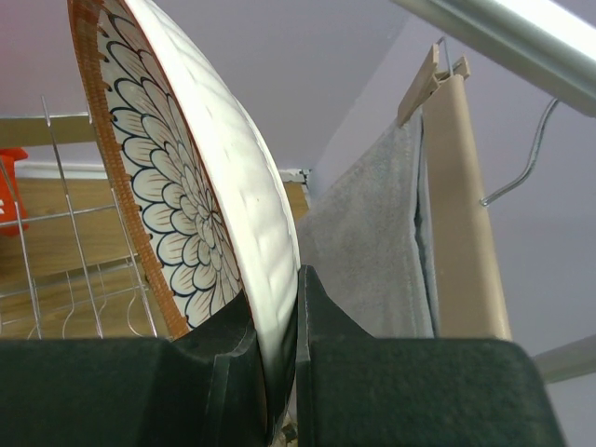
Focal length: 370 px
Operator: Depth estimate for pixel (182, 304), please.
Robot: Pixel (182, 304) sits about 9.4 inches away.
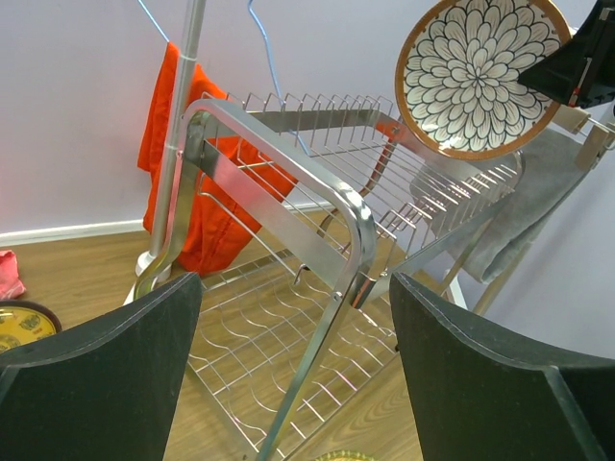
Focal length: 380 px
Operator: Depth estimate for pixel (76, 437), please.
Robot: Pixel (76, 437) sits about 2.8 inches away.
